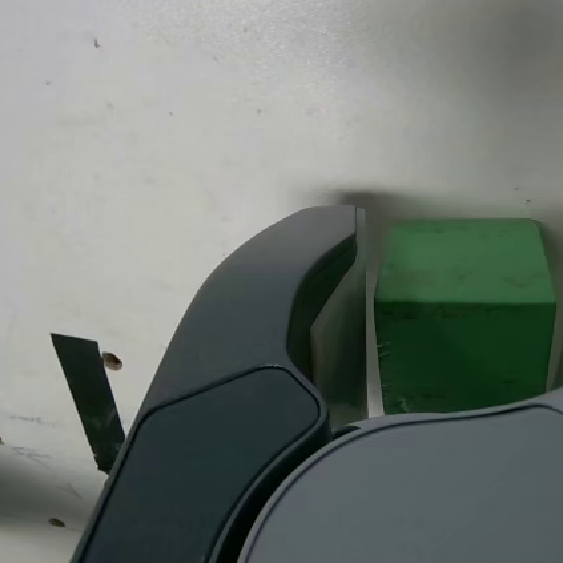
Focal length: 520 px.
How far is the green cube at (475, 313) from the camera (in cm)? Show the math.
Real span ≈ 3.7 cm
Edge pixels: (376, 318), (556, 310)
Span in pixels = √((556 − 376)² + (318 − 310)²) = 180 px
Depth = focal length × real span / span in pixels = 520 × 3.7 / 180 = 10.7 cm
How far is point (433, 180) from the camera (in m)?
0.137
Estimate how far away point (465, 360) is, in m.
0.116
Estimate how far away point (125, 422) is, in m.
0.223
